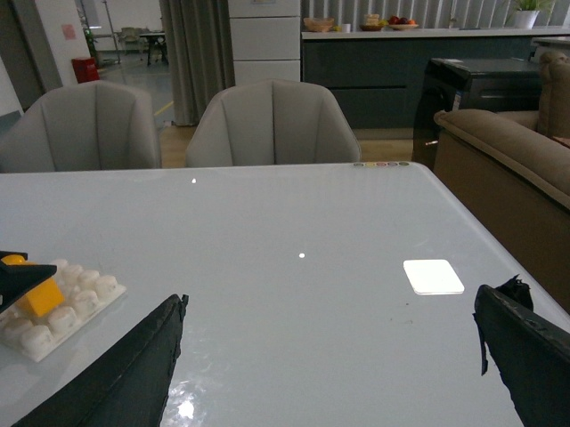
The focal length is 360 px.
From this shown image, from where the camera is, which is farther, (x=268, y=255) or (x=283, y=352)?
(x=268, y=255)

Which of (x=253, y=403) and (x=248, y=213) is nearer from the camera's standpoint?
(x=253, y=403)

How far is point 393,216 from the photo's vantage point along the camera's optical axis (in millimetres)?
671

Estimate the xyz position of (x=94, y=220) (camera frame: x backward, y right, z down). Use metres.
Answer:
(-0.674, -0.365, 0.005)

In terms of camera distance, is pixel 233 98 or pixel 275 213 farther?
pixel 233 98

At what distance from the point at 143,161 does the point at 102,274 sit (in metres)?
0.496

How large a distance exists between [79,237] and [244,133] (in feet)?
1.733

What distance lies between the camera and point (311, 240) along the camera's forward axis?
1.977ft

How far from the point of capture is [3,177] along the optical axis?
856 mm

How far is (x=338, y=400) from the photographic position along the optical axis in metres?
0.351

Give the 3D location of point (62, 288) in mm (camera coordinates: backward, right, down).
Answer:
(-459, -291, 93)

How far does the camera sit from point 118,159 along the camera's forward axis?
3.311 feet

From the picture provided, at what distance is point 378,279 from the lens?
0.510 meters

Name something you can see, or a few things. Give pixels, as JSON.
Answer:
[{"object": "yellow block", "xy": [40, 298]}]

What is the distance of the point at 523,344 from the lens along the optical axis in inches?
3.18

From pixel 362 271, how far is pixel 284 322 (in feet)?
0.499

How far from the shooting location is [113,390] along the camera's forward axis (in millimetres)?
67

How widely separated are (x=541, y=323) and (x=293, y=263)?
473 millimetres
